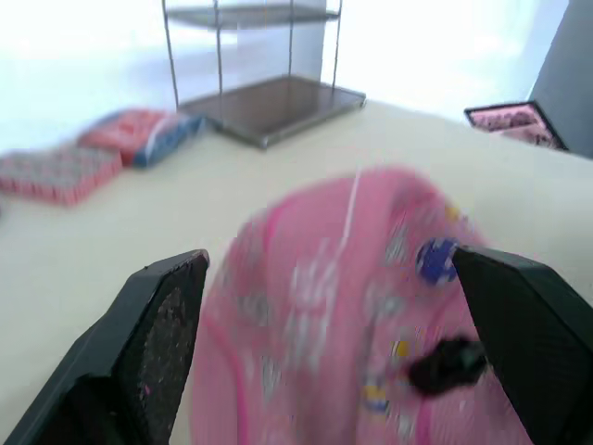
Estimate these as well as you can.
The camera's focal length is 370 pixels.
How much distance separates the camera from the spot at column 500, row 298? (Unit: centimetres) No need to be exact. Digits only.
8
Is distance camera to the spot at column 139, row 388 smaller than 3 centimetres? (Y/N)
N
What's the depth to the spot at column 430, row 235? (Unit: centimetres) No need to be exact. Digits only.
17
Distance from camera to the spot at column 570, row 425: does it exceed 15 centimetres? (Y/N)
N
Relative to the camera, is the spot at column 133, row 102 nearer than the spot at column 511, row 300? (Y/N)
N
